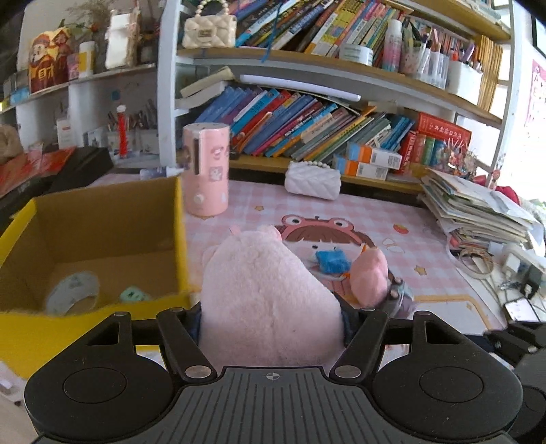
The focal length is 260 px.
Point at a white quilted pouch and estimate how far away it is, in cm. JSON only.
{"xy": [313, 179], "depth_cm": 53.2}
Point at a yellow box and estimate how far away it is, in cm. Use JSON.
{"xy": [122, 233], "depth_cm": 31.6}
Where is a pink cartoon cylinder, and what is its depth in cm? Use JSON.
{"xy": [205, 148], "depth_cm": 38.2}
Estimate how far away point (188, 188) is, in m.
0.428
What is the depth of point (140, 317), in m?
0.144
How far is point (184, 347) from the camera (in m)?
0.070
